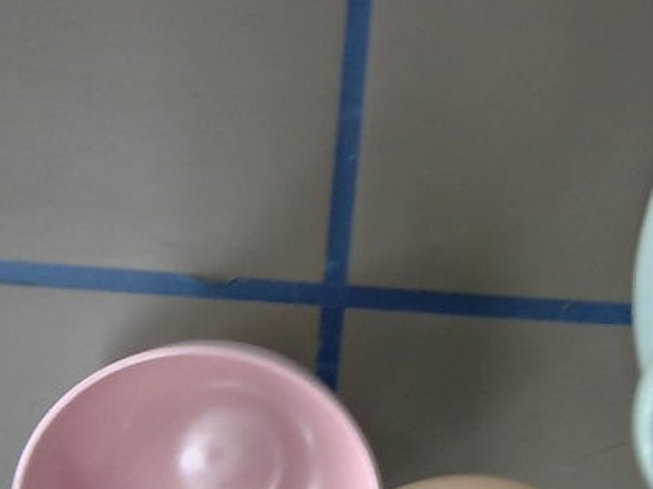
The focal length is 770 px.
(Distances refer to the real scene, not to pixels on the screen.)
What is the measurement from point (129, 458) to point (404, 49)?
0.629 feet

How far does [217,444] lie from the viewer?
0.32m

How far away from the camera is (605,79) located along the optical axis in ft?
0.96

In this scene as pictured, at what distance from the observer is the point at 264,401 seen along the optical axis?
1.033 ft

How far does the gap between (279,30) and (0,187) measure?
123mm

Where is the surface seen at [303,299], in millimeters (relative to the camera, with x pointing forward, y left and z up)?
(314, 9, -22)

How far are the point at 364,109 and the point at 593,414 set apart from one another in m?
0.16

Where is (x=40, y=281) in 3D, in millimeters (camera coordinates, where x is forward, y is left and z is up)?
(316, 112, -15)

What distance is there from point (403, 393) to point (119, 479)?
0.12 m

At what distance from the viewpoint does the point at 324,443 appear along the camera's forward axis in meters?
0.32

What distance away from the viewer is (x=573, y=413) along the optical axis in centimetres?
32.1

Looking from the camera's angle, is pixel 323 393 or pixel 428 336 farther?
pixel 428 336

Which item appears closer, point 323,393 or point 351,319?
point 323,393

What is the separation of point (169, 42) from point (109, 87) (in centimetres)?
2.8

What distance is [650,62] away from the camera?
29.1cm

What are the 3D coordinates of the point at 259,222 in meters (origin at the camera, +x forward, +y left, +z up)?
(0.309, 0.026, 0.008)

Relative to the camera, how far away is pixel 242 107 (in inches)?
11.80

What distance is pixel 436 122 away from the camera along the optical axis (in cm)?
29.8

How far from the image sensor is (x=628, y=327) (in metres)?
0.31

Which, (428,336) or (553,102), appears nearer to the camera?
(553,102)

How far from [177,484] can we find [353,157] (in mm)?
151
